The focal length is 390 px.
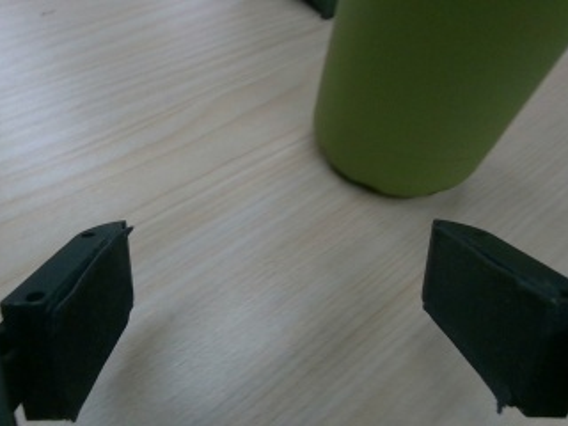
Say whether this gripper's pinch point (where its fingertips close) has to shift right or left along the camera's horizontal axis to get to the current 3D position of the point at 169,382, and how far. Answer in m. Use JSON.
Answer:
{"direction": "left", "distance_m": 0.031}

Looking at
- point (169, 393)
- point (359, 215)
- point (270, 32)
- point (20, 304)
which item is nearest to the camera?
point (20, 304)

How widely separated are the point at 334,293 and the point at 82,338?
81 millimetres

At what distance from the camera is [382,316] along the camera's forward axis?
126mm

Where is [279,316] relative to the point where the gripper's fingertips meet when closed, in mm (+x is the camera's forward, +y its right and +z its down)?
(7, -1, 25)

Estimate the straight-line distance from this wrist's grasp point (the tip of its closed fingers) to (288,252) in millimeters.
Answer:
23

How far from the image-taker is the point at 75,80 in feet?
0.58

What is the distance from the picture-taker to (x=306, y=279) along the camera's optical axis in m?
0.13

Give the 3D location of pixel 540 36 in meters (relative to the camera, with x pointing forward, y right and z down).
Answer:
(0.106, 0.066, -0.046)

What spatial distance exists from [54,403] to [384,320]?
0.10 meters

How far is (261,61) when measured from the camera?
209 mm

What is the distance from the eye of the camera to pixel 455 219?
157 millimetres

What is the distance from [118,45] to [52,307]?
0.18 meters

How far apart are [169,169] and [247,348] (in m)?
0.08

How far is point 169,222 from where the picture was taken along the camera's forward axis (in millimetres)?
136

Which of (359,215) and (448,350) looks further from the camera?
(359,215)

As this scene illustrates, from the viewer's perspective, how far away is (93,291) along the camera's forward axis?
7.3cm

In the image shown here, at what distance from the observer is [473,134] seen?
0.13 meters

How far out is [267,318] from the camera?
120 mm

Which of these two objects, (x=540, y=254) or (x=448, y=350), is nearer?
(x=448, y=350)

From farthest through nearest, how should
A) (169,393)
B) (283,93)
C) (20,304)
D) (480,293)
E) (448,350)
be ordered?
1. (283,93)
2. (448,350)
3. (169,393)
4. (480,293)
5. (20,304)

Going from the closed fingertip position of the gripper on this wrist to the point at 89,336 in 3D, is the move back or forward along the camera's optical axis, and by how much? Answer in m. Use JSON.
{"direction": "back", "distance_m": 0.043}

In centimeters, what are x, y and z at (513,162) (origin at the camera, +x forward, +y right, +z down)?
(18.4, 10.3, -2.3)

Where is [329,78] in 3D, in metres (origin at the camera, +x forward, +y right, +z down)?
(0.145, 0.016, -0.050)

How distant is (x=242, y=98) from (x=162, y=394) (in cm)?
13.6

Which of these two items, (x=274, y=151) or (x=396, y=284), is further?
(x=274, y=151)

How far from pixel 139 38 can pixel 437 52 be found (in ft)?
0.55
